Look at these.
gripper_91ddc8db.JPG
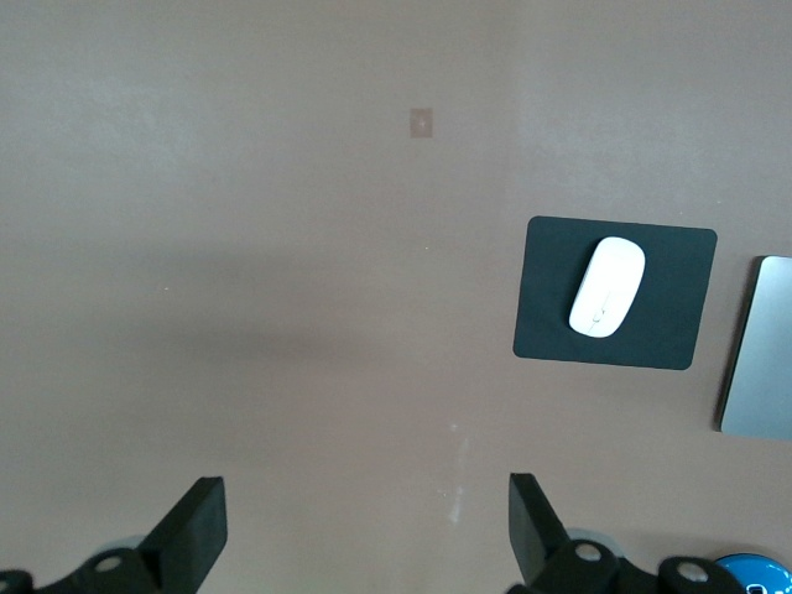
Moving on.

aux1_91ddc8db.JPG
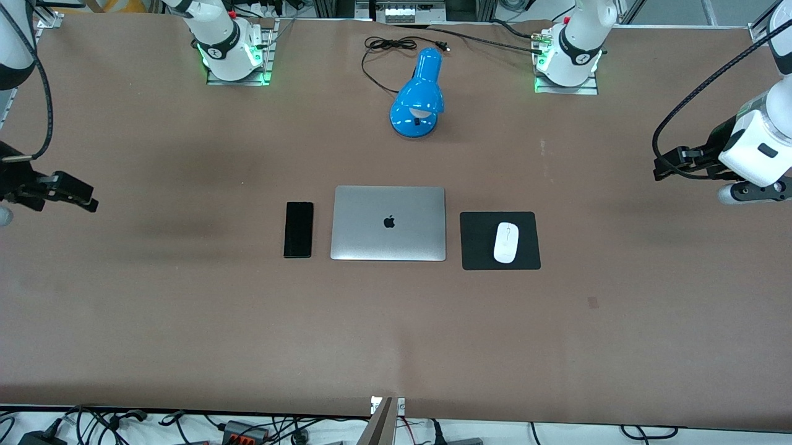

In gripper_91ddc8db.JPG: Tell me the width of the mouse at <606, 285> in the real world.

around 6 cm

